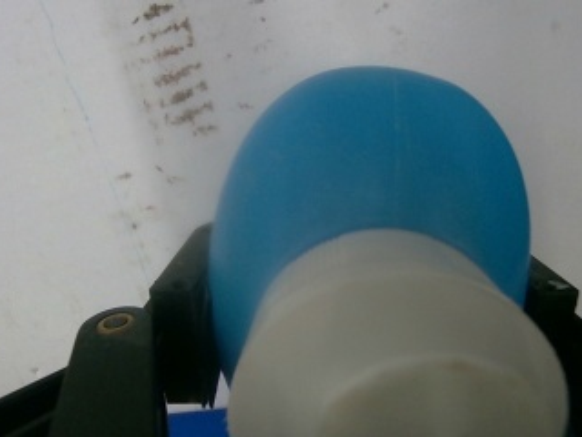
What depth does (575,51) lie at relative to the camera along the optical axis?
0.20 meters

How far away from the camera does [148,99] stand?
0.747 feet

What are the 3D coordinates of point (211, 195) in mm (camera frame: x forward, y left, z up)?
(241, 48, 14)

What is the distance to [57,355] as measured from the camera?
0.956 ft

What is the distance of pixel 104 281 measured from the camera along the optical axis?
0.878ft

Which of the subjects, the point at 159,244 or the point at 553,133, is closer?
the point at 553,133

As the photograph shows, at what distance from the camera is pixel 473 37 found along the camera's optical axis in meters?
0.20

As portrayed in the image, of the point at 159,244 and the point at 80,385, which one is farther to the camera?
the point at 159,244

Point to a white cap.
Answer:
(401, 350)

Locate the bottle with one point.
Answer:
(373, 172)

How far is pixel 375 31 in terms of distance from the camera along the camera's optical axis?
0.20 meters

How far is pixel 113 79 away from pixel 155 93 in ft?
0.08

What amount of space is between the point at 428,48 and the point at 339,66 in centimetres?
4.7

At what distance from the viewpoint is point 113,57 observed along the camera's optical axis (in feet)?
0.73

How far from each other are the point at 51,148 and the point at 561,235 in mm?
307

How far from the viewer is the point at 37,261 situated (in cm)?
26.9

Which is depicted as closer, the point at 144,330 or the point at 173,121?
the point at 144,330

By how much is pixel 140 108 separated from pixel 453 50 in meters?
0.17

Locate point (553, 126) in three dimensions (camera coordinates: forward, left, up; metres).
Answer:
(0.206, -0.141, 0.049)
